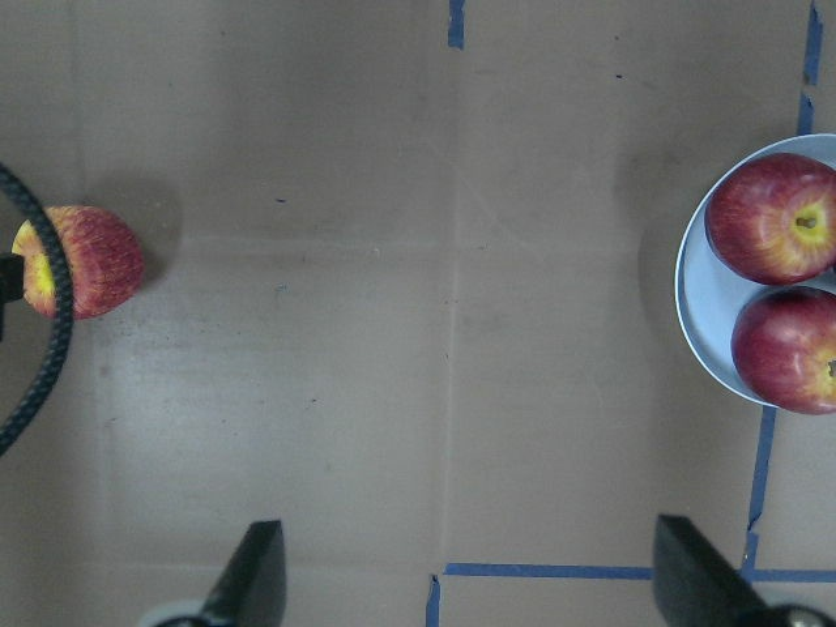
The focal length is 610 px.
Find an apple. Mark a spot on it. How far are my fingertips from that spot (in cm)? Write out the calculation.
Where the fingertips would meet: pixel (465, 533), depth ≈ 16.0 cm
Apple: pixel (771, 216), depth ≈ 34.3 cm
Forward = object depth − fingertip depth = 34.3 − 16.0 = 18.3 cm
Right of the fingertips ≈ 18.7 cm
Down from the fingertips ≈ -11.4 cm
Straight-line distance = √(forward² + right² + down²) = √(18.3² + 18.7² + (-11.4)²) = 28.5 cm
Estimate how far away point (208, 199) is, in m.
0.409
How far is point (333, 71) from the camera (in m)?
0.395
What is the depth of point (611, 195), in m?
0.409
